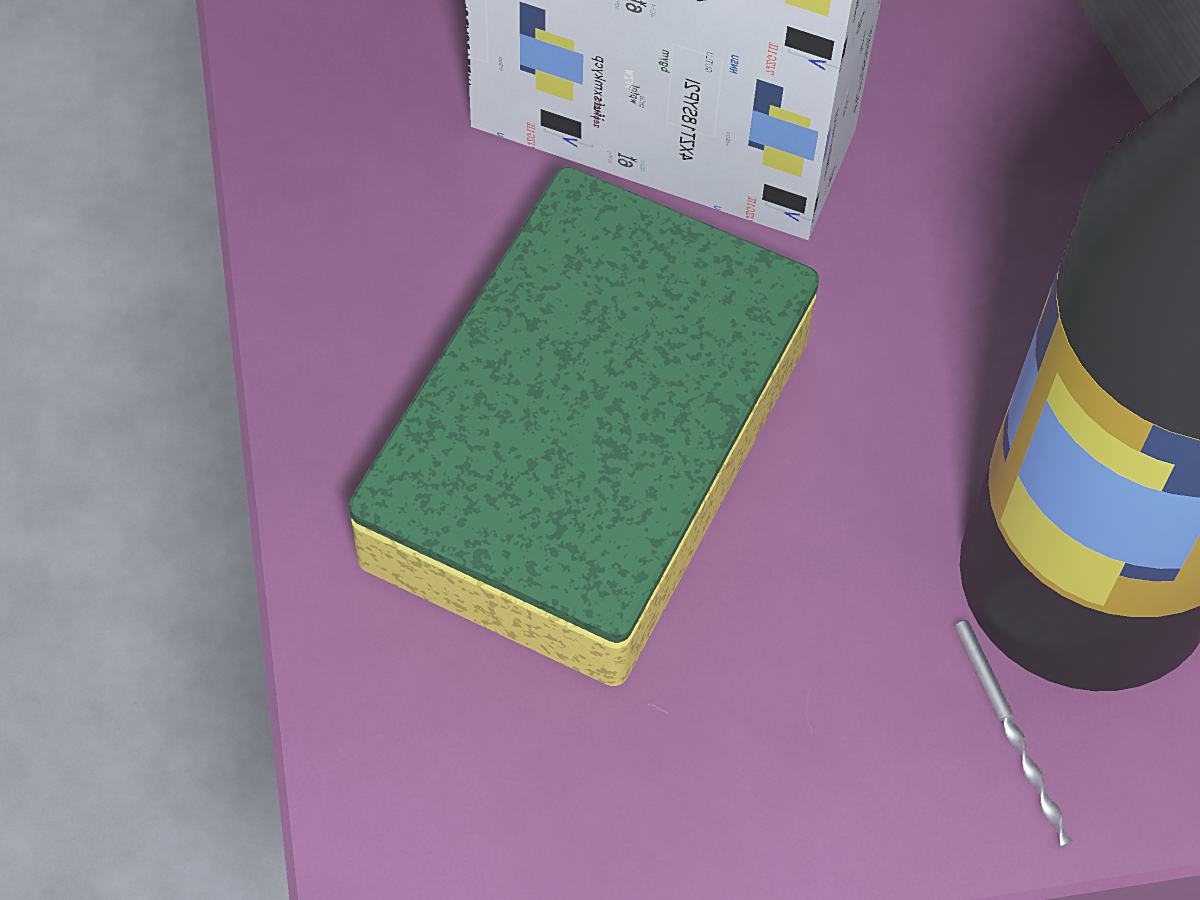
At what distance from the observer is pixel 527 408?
0.52 m

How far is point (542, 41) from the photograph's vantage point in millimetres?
550

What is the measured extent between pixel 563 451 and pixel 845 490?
0.07 m

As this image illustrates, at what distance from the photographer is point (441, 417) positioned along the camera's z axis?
51.5cm

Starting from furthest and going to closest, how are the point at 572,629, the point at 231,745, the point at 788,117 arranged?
the point at 231,745
the point at 788,117
the point at 572,629

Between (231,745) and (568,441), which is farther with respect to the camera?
(231,745)

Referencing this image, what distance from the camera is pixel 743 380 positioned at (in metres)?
0.52

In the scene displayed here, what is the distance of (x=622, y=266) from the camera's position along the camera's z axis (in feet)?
1.76

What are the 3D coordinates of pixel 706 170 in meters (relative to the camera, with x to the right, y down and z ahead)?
(0.027, -0.070, 0.568)

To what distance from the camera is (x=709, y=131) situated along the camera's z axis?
1.819 ft

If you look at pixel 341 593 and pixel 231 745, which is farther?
pixel 231 745

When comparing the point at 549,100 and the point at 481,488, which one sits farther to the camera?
the point at 549,100

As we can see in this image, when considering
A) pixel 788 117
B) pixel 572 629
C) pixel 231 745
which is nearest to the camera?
pixel 572 629

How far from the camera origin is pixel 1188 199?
1.265ft

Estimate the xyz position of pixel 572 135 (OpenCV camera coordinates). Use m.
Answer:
(-0.007, -0.080, 0.578)

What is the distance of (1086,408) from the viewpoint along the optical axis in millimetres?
432

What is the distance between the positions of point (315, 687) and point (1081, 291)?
0.20 meters

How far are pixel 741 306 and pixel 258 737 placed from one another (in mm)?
743

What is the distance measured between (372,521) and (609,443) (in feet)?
0.18

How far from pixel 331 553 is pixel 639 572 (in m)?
0.08

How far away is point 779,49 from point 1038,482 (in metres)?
0.12

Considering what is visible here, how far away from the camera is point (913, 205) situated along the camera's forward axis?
58.4 cm

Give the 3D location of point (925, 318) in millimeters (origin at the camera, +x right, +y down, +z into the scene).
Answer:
(81, -33, 567)
